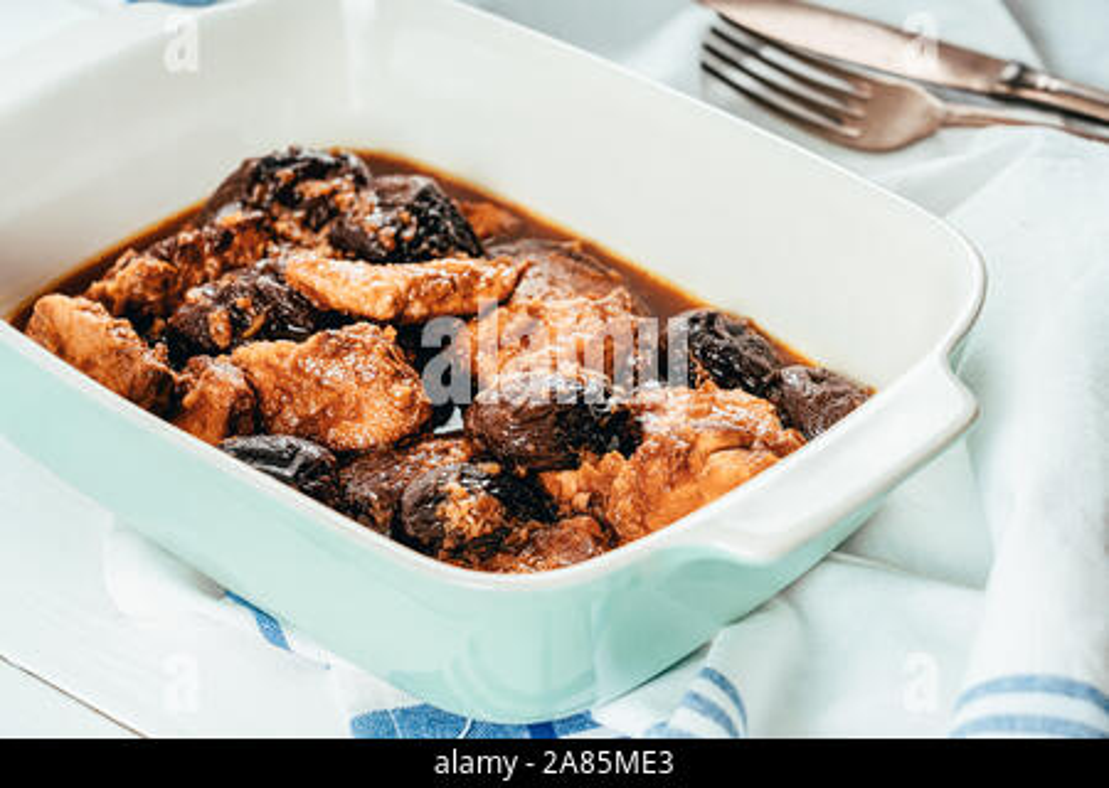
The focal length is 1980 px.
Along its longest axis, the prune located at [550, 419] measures 3.5cm.
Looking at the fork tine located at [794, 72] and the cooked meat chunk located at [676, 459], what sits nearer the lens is the cooked meat chunk.
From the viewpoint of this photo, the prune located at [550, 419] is 40.7cm away.
